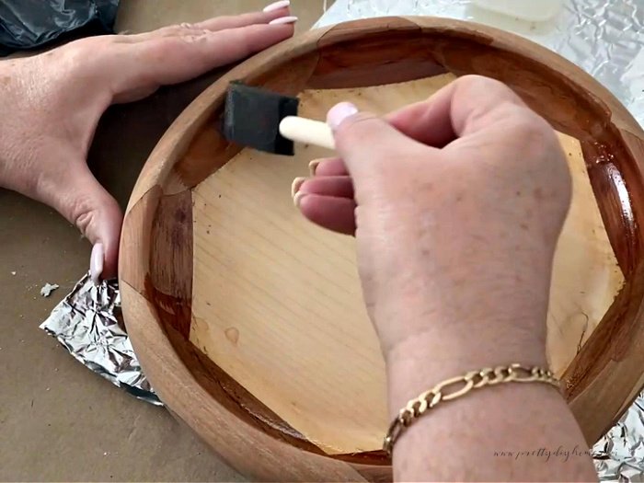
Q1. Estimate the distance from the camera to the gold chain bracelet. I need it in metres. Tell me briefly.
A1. Maybe 0.368 metres.

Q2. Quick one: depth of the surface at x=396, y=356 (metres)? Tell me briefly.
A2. That's 0.384 metres.

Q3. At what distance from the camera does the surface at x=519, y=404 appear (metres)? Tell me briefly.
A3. Around 0.371 metres.

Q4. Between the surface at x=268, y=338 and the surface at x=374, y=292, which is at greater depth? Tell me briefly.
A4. The surface at x=268, y=338 is deeper.

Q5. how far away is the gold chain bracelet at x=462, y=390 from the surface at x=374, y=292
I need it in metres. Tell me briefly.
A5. Looks like 0.052 metres.

